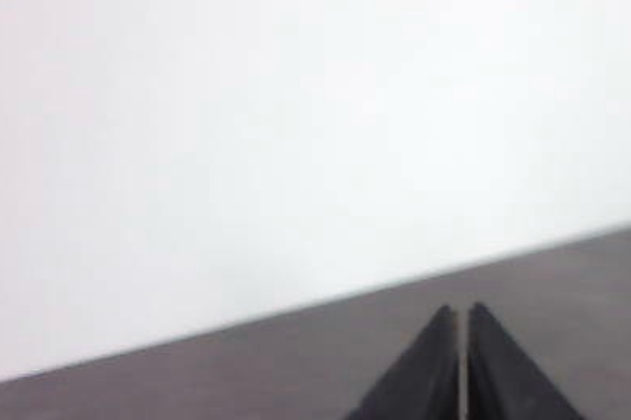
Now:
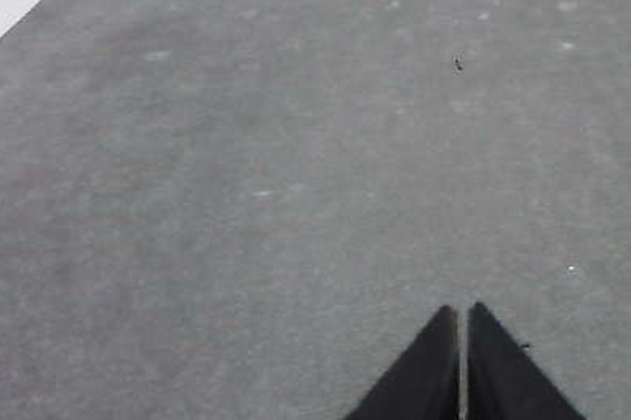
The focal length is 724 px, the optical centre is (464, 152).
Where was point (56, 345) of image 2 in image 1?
out of view
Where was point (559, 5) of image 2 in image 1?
hidden
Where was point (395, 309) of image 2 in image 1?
out of view
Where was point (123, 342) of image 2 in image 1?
out of view
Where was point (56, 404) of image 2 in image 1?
out of view
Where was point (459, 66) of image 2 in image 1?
out of view
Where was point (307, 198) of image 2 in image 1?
out of view
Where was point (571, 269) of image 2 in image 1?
out of view
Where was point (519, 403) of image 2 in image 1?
on the gripper
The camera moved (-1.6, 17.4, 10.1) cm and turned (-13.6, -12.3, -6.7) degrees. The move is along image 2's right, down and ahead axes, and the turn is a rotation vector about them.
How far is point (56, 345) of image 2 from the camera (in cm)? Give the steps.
Same point in image 1: out of view, so can't triangulate
Estimated depth ≈ 28.5 cm
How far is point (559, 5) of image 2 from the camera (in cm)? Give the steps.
Same point in image 1: hidden, so can't triangulate
Estimated depth ≈ 55.2 cm
